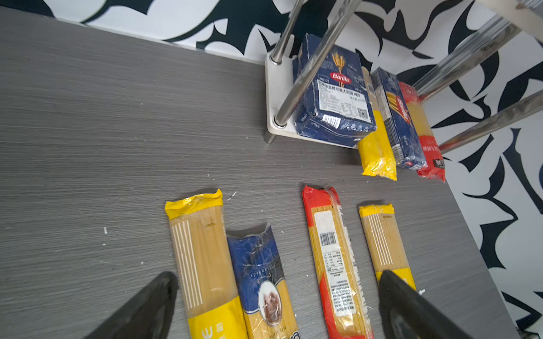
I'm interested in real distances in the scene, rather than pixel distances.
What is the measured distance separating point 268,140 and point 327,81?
0.528 feet

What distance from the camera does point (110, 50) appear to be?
41.0 cm

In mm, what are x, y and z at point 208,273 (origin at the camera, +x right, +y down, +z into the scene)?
(-88, 136, 299)

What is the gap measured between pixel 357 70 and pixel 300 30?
0.614ft

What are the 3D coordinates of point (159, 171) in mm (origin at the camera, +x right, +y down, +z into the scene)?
(-190, 2, 359)

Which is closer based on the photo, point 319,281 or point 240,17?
point 319,281

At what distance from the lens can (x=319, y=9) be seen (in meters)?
0.490

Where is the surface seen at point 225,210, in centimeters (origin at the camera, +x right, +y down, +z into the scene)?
(-8.0, 6.8, 37.4)

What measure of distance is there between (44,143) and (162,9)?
1.056 feet

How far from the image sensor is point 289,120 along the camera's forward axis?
1.369 ft

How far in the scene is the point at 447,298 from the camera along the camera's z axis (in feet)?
1.552

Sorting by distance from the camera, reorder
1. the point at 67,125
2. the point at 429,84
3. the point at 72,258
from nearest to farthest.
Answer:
the point at 72,258, the point at 67,125, the point at 429,84

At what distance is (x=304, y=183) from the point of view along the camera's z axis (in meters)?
0.456

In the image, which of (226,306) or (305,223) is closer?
(226,306)

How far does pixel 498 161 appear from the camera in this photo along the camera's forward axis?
58.3cm

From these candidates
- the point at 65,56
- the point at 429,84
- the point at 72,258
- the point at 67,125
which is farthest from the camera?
the point at 429,84

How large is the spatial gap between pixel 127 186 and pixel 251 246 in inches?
8.50

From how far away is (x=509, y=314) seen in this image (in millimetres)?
522

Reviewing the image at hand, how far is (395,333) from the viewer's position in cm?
7.6

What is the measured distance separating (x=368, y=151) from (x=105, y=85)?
1.702 ft

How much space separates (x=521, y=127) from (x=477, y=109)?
114 mm

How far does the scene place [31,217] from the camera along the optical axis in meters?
0.282

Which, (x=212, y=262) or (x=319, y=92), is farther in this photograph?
(x=319, y=92)
